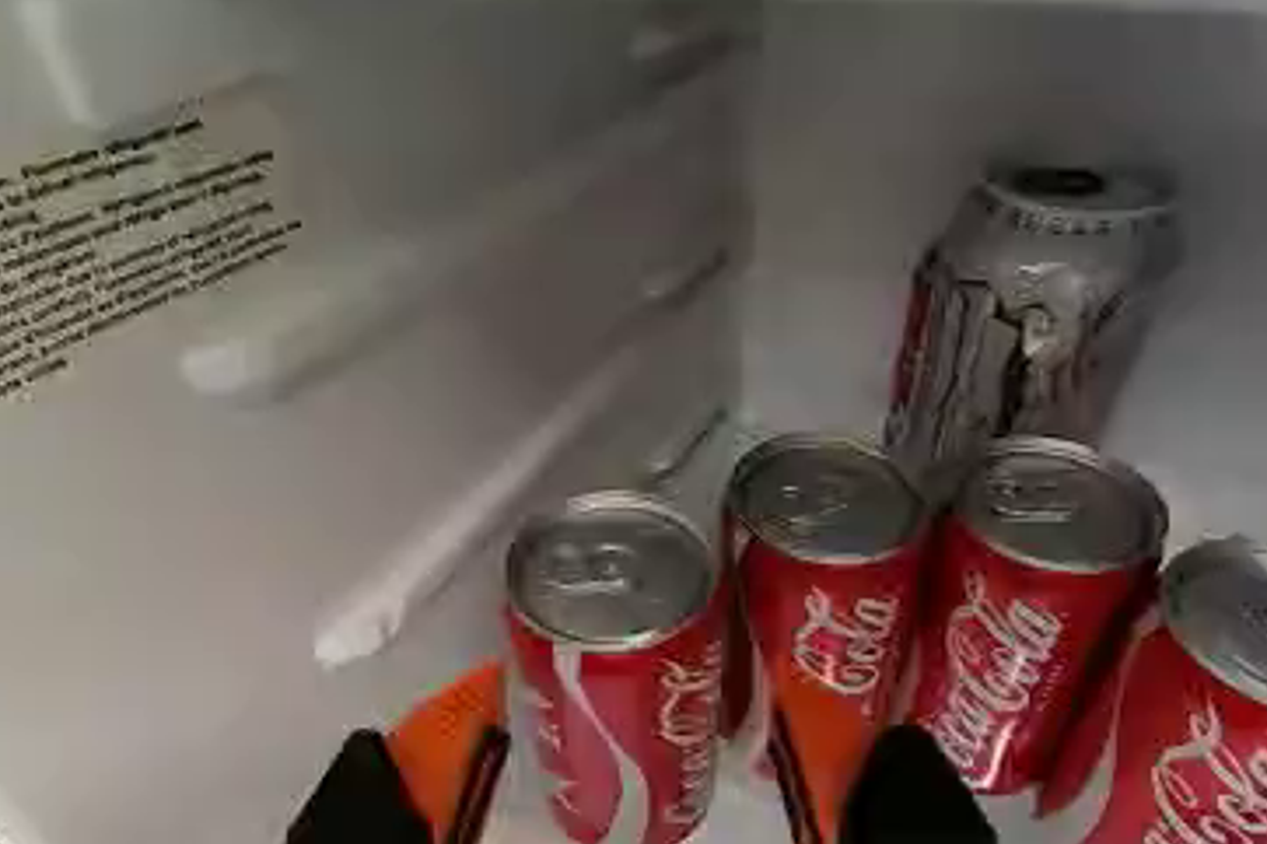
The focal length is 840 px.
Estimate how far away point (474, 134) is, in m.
0.212
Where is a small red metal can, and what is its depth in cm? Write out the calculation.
Position in the image: (614, 576)
Edge pixels: (516, 672), (719, 672)
Span in the image = 719 - 516 = 203 px
Physical span ≈ 5.0 cm
Depth = focal length × physical span / span in the image = 840 × 5.0 / 203 = 20.7 cm
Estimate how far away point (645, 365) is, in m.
0.333
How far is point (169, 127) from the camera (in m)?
0.144
